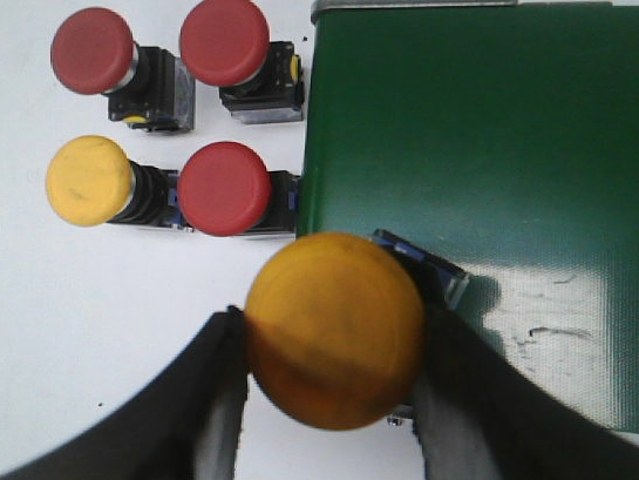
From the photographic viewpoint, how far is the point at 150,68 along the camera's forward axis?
0.910 feet

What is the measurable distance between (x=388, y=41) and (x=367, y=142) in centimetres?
4.1

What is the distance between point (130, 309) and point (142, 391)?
0.779ft

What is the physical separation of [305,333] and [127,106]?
204 mm

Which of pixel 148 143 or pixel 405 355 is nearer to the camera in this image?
pixel 405 355

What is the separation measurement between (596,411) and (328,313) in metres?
0.127

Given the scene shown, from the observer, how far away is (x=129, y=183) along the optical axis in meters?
0.240

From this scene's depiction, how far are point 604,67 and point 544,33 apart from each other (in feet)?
0.080

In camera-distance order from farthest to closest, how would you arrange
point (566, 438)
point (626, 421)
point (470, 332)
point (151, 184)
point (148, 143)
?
point (148, 143), point (151, 184), point (626, 421), point (470, 332), point (566, 438)

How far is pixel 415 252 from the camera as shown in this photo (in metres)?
0.157

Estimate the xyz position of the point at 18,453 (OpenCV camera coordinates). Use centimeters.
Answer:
(-16.2, 11.4, 31.8)

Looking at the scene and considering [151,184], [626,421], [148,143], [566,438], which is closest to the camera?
[566,438]

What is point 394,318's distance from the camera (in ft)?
0.384

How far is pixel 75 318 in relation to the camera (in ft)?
1.045

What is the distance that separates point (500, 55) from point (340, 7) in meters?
0.065

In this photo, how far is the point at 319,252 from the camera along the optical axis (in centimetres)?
12.2

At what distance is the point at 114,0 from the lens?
0.332 metres

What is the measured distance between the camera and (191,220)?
22.9cm

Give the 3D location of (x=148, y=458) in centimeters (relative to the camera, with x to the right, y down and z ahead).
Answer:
(-1.9, 2.5, 6.7)

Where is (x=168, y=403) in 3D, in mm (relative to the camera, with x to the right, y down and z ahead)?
(-21, 23, 82)

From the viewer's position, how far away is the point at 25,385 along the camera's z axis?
1.054 ft

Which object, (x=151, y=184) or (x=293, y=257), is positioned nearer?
(x=293, y=257)
